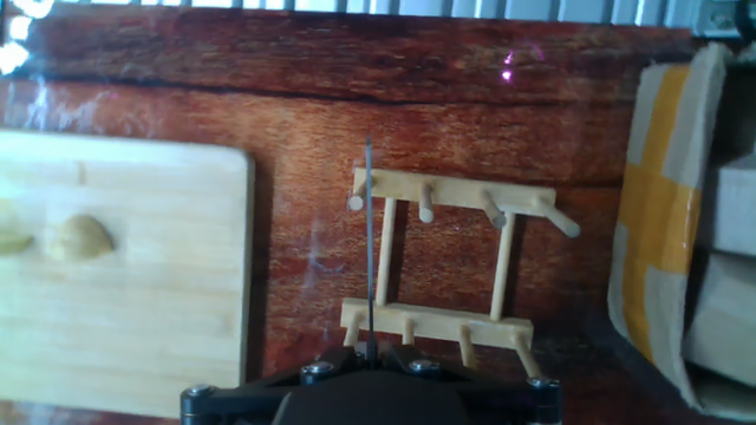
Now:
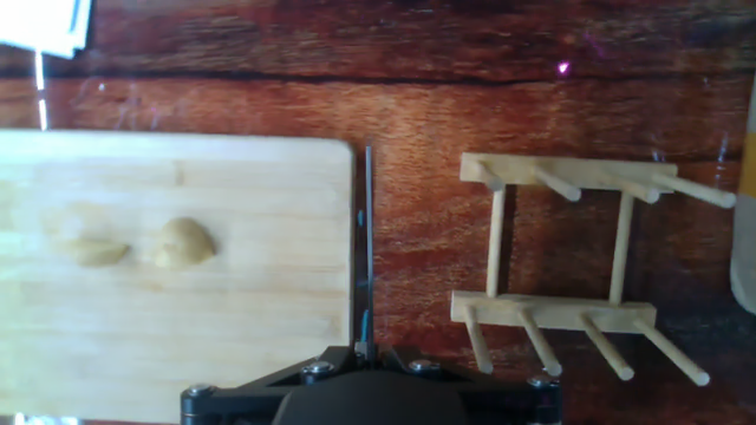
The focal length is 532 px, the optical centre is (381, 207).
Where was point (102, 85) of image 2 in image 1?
[12, 86]
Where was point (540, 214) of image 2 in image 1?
[430, 229]
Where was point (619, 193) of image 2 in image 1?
[502, 213]
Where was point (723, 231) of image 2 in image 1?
[602, 256]
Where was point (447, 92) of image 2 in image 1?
[343, 109]
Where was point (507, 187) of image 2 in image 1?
[397, 202]
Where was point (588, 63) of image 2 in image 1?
[477, 88]
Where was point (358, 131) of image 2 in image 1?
[259, 141]
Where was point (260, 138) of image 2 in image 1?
[160, 143]
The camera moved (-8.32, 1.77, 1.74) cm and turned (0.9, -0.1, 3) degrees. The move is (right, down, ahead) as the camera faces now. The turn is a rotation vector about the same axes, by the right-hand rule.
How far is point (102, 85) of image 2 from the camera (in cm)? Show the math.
Match in image 1: (12, 86)
Lens distortion: small
Corrected for the turn = (12, 86) rotated by (-0.9, 0.1, -3) degrees = (9, 114)
Shift in x = 9 - 102 = -93 px
Pixels from centre = 9 - 381 = -372 px
Depth = (focal length · move right - pixels from centre · move ahead) / shift = (532 · (-8.32) - (-372) · 1.74) / (-93) = (-4426.24 - (-647.28)) / (-93) = -3778.96 / (-93) = 40.6 cm
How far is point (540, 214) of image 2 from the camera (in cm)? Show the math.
Match in image 1: (430, 229)
Lens distortion: small
Corrected for the turn = (430, 229) rotated by (-0.9, 0.1, -3) degrees = (432, 235)
Shift in x = 432 - 540 = -108 px
Pixels from centre = 432 - 381 = 51 px
Depth = (focal length · move right - pixels from centre · move ahead) / shift = (532 · (-8.32) - 51 · 1.74) / (-108) = (-4426.24 - 88.74) / (-108) = -4514.98 / (-108) = 41.8 cm
